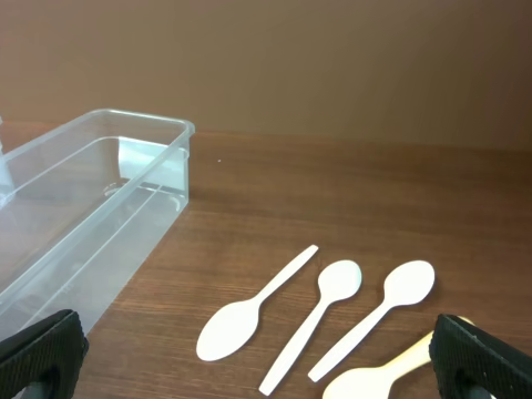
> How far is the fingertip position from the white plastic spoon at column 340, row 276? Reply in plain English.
Around 27.4 cm to the white plastic spoon at column 340, row 276.
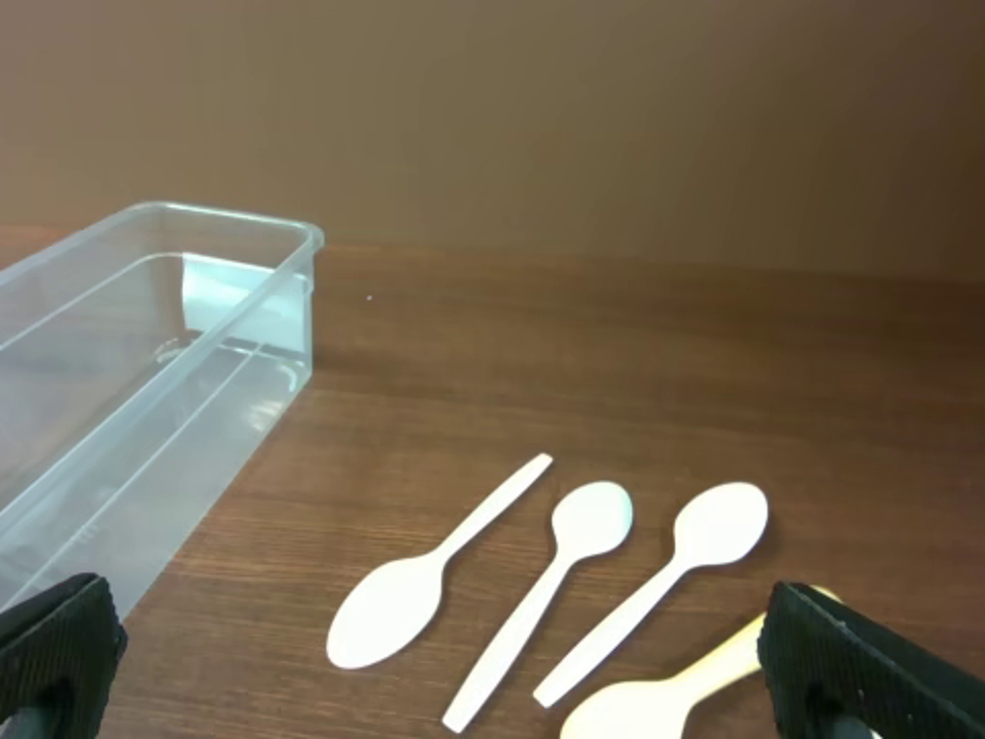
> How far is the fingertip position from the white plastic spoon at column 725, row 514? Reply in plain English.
Around 29.1 cm to the white plastic spoon at column 725, row 514.
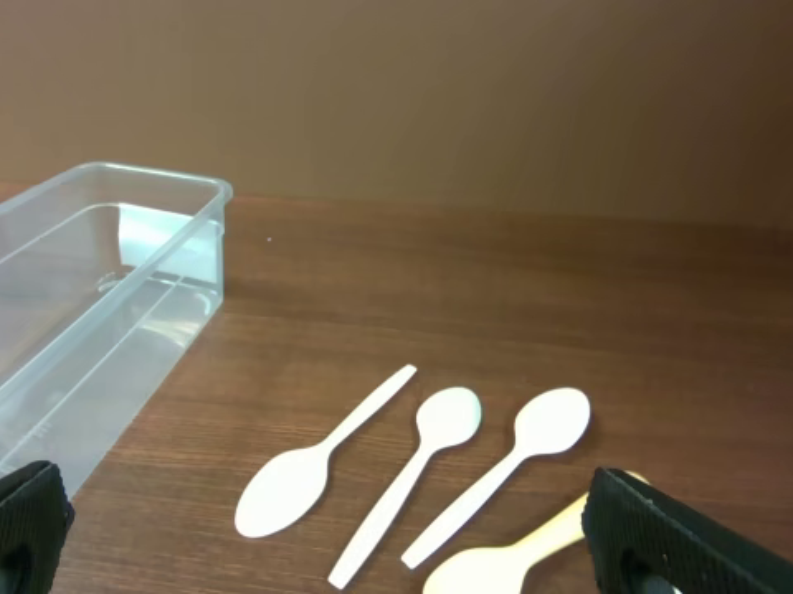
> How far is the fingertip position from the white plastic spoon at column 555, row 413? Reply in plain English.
Around 29.0 cm to the white plastic spoon at column 555, row 413.
